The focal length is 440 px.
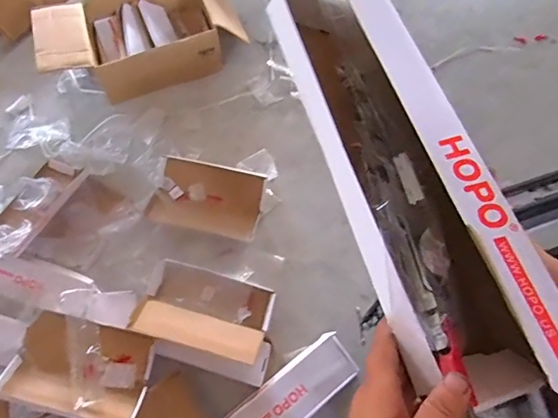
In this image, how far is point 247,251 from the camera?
158.7cm

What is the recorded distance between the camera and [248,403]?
132.6 centimetres

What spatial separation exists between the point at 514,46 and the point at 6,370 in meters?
2.410

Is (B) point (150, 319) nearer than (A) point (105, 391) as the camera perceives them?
No

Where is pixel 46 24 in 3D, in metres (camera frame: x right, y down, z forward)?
(-1.003, -0.794, 1.744)

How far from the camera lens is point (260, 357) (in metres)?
1.379

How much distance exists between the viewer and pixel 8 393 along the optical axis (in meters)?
1.236

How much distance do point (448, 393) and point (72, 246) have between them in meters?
1.557

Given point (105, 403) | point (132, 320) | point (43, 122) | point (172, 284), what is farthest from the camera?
point (43, 122)

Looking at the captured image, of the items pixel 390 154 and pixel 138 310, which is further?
pixel 138 310

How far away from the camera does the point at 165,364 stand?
134.0 cm

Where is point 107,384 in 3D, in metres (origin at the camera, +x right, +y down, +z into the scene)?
(-0.516, 0.527, 1.292)

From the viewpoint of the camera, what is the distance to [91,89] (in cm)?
190.9

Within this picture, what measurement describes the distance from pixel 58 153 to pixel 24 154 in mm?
179

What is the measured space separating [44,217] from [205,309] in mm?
656

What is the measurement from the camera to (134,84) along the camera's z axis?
1.923 meters

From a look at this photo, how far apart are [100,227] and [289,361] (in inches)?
33.09

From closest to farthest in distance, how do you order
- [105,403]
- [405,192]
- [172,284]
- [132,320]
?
[405,192] < [105,403] < [132,320] < [172,284]

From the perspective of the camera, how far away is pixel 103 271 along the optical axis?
4.953 feet

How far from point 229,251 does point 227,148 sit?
1.562 feet

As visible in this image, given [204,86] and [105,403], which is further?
[204,86]

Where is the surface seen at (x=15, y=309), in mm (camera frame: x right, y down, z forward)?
(-877, 336, 1391)

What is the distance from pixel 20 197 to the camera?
1594 millimetres
